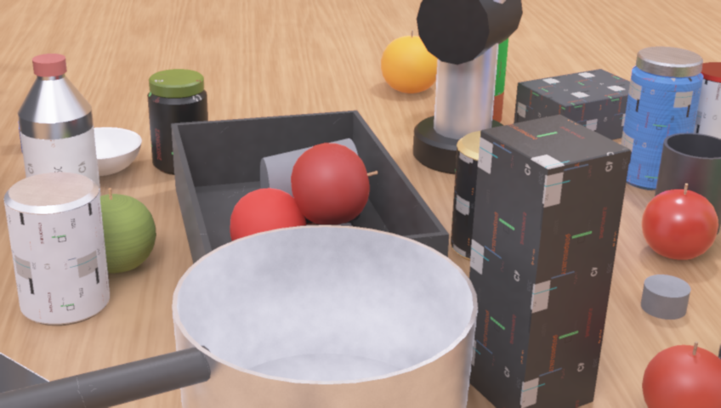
please estimate depth for the cylinder near (665,297)
A) 1576 mm B) 2927 mm C) 5435 mm D) 849 mm

D

Camera distance of the spot at pixel (400,180)?
A) 935 mm B) 177 mm C) 537 mm D) 309 mm

A

From this vantage point, how far off is the box near (576,100)?
A) 1184 mm B) 758 mm

A

What depth would a depth sensor at the camera report for the jar near (171,107)?
A) 2116 mm B) 1065 mm

B

Which one is less deep in the scene, the spot at pixel (596,238) or the spot at pixel (76,305)?
A) the spot at pixel (76,305) B) the spot at pixel (596,238)

B

